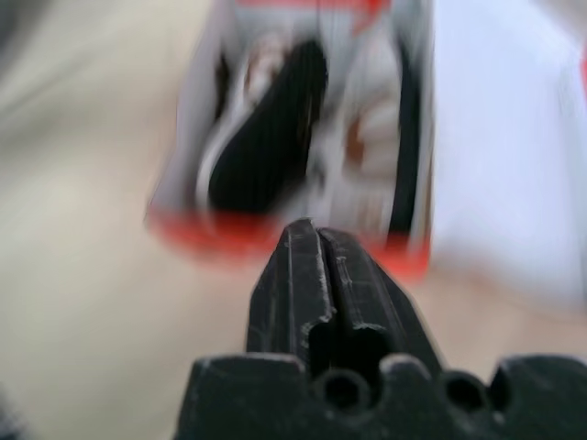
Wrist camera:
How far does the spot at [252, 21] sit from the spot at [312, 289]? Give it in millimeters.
264
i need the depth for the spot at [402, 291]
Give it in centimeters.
6.9
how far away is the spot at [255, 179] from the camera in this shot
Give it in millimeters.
213
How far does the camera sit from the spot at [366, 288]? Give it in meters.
0.066
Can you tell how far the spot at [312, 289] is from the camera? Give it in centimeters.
6.4
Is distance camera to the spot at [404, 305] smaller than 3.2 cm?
no
